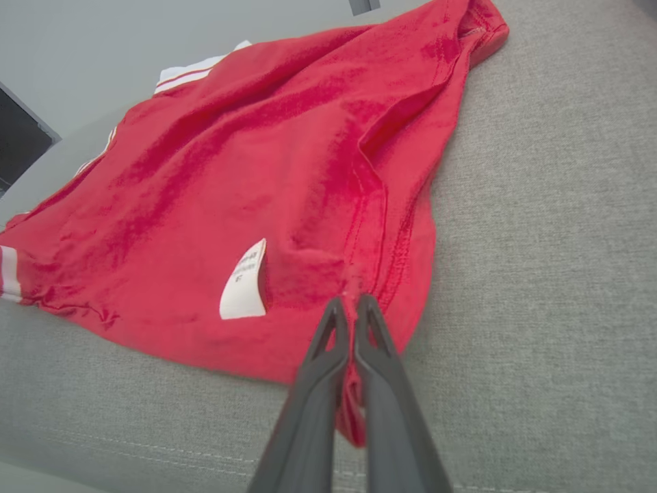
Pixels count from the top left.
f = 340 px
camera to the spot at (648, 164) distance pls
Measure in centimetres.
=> 14.5 cm
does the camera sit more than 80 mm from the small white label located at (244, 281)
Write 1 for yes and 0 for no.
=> 1
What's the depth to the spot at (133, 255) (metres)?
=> 0.236 m
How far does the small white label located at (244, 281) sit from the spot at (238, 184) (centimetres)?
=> 9.0 cm
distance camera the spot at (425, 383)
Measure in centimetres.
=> 13.2 cm
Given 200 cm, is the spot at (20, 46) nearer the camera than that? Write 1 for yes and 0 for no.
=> 1
